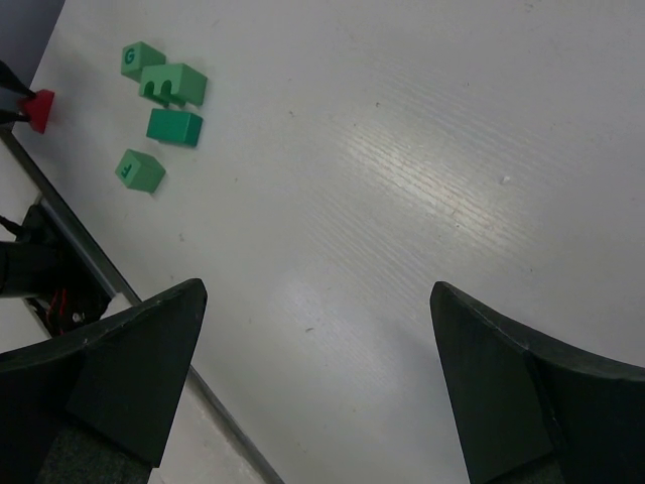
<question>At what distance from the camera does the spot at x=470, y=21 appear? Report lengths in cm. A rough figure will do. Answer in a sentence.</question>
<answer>The spot at x=470, y=21 has a depth from the camera of 27 centimetres.</answer>
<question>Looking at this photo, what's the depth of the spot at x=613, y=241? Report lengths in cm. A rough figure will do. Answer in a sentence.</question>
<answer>From where the picture was taken, the spot at x=613, y=241 is about 22 centimetres away.</answer>
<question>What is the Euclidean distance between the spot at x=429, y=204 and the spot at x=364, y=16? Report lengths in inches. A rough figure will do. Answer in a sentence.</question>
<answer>The distance separating the spot at x=429, y=204 and the spot at x=364, y=16 is roughly 6 inches.</answer>
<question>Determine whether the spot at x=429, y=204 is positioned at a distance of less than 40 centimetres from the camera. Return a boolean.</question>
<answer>True</answer>
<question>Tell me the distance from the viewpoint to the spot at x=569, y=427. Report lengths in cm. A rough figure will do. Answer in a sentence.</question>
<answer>From where the picture was taken, the spot at x=569, y=427 is about 6 centimetres away.</answer>
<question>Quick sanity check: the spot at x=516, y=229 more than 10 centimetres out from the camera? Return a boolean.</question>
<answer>True</answer>
